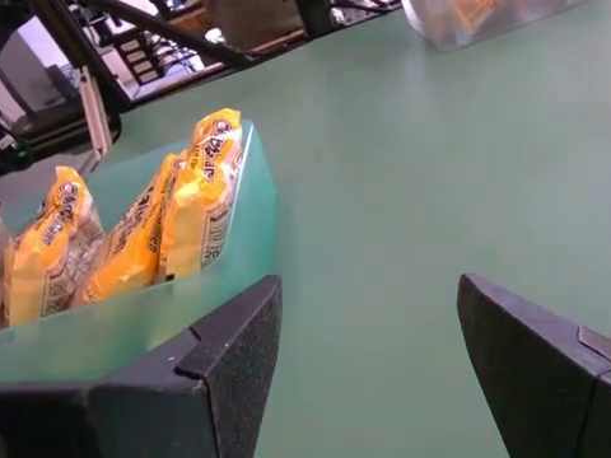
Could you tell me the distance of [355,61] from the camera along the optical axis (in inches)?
22.31

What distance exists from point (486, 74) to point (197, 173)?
320 millimetres

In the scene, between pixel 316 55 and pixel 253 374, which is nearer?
pixel 253 374

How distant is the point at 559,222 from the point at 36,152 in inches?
33.96

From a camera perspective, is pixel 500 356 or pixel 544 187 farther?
pixel 544 187

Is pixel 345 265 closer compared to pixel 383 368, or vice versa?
pixel 383 368

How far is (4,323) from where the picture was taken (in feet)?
0.998

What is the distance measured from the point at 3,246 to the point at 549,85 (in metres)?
0.457

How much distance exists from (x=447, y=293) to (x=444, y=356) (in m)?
0.039

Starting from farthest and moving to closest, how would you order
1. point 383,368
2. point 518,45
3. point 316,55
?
point 316,55
point 518,45
point 383,368

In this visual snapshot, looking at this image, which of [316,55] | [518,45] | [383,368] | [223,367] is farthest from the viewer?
[316,55]

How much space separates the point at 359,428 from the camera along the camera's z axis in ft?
0.605

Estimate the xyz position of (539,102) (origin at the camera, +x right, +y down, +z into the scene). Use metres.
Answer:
(0.196, -0.107, 0.327)

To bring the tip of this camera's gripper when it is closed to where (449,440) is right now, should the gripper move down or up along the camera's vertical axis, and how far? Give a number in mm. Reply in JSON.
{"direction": "down", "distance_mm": 69}

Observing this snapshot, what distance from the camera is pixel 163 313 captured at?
0.221 m

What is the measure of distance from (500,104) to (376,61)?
0.776ft

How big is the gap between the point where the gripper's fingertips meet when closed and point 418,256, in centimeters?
15.2

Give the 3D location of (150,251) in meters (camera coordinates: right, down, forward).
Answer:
(-0.089, 0.013, 0.248)

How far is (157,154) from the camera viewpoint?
0.351 meters

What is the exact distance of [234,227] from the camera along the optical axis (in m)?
0.239

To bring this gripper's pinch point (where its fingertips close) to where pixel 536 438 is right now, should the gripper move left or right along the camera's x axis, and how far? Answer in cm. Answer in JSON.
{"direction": "right", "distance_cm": 2.0}

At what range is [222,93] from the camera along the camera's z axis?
0.665m

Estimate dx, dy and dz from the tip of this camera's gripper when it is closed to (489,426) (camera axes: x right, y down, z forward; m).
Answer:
(0.055, 0.063, 0.055)

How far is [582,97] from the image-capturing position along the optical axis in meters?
0.311

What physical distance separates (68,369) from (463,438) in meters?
0.206

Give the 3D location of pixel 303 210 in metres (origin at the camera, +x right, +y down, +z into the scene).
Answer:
(-0.001, -0.015, 0.337)

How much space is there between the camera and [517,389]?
0.075 m
